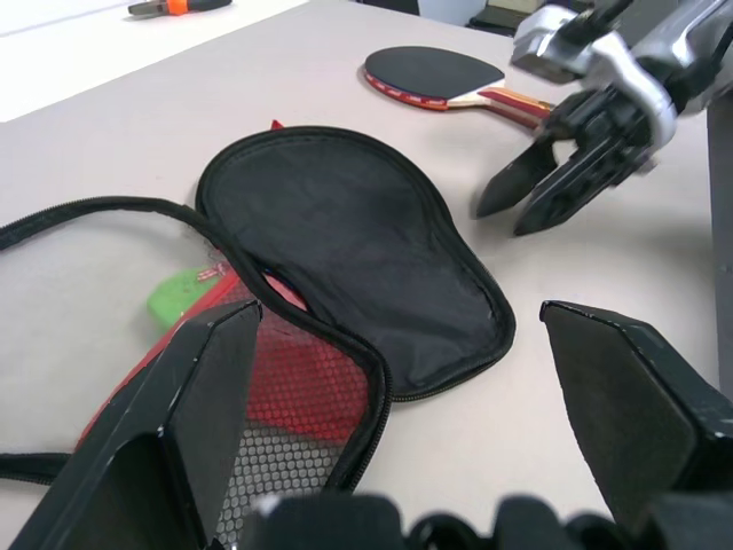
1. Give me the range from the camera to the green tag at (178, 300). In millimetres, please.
251 mm
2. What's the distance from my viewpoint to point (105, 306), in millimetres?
252 mm
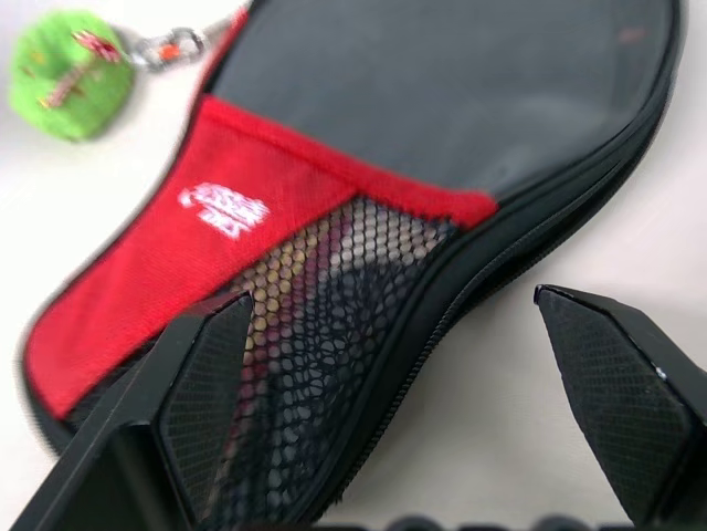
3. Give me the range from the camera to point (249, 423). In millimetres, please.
107 mm
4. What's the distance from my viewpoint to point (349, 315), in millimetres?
115 mm
